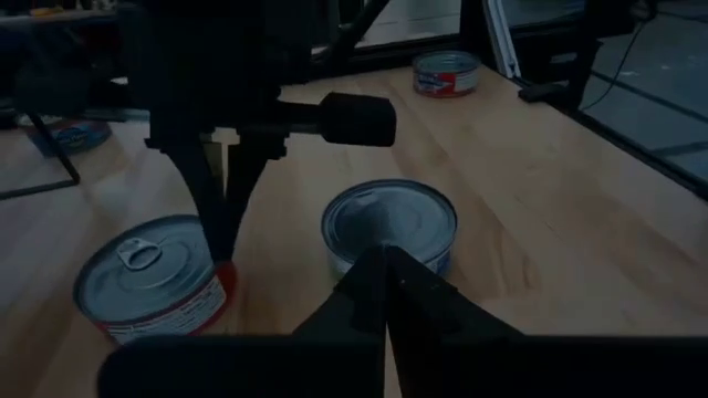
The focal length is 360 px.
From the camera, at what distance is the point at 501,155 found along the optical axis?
1.112 feet

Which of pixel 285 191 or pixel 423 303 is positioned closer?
pixel 423 303

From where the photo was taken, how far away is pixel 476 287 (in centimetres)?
22.3

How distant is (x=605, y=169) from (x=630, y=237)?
8.6 centimetres

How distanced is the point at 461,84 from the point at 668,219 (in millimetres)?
265

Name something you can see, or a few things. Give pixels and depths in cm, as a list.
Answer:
- plain silver-topped light-tuna tin [386, 227]: 22.7 cm

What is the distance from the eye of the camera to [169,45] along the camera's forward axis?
0.14m

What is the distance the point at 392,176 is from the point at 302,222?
3.73 inches

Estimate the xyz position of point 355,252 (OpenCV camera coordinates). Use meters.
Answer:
(0.000, 0.030, 0.211)

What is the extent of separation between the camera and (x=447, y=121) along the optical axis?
1.332ft

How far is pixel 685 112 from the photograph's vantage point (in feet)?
6.86

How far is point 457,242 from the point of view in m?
0.25

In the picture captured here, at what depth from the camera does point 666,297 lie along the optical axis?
205mm

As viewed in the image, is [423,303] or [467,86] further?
[467,86]

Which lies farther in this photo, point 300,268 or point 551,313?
point 300,268

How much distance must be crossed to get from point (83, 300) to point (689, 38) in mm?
4468

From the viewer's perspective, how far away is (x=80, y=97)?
0.17 m

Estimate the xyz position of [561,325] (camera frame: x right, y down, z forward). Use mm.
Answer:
(114, 69, 198)
